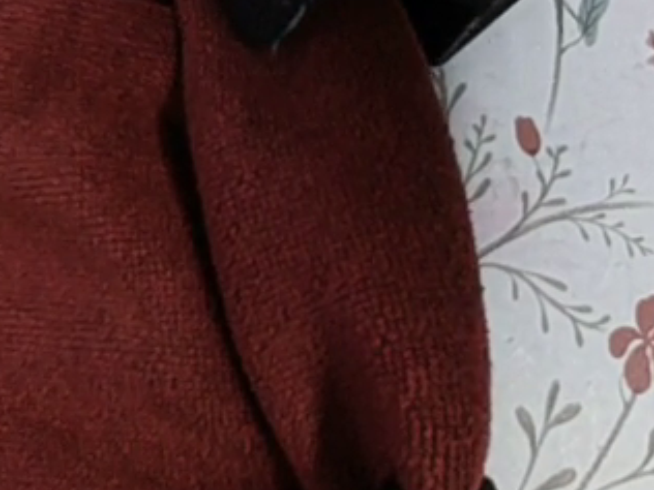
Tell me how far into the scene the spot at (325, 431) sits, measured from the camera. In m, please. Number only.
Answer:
0.097
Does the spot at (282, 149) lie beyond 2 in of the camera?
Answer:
Yes
